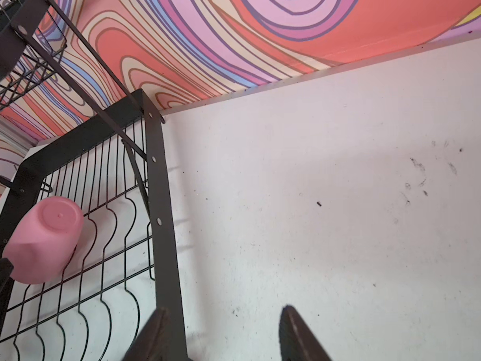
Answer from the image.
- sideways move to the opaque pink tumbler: Left 8in.
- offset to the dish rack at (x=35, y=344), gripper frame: Left 9in; down 10in; forward 6in.
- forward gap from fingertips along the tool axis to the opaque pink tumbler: 8in.
